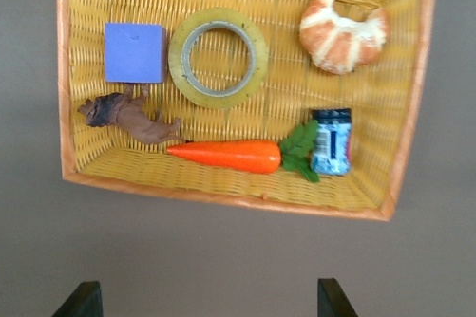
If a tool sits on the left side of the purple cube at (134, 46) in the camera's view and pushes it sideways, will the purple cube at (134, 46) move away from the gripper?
no

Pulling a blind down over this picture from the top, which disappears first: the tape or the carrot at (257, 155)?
the tape

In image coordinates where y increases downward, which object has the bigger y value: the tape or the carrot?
the carrot

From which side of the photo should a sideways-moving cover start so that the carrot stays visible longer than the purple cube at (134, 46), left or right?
left

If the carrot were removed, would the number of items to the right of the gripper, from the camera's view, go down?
yes

